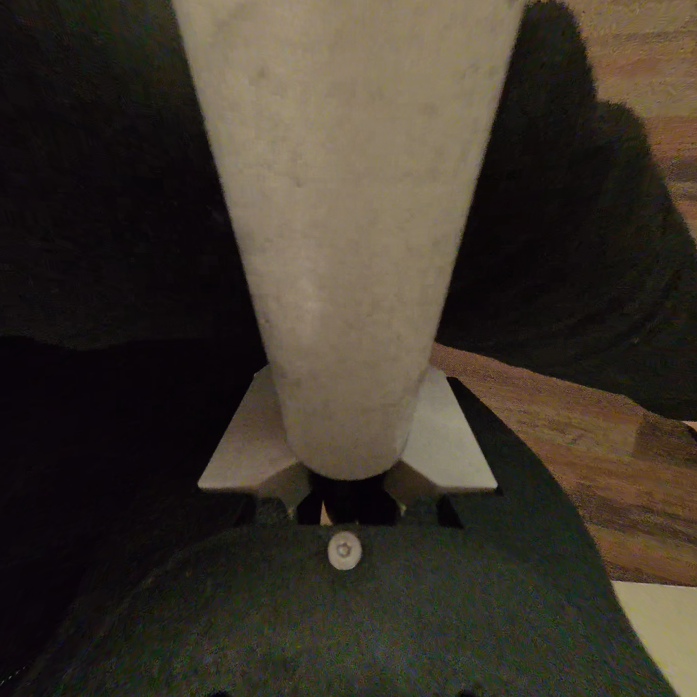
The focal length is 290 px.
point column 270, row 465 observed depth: 67 mm
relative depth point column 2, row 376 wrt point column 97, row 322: 36 mm
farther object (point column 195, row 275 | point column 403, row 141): point column 195, row 275
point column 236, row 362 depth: 169 mm
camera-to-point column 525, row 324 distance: 118 mm
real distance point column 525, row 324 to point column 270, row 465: 109 mm
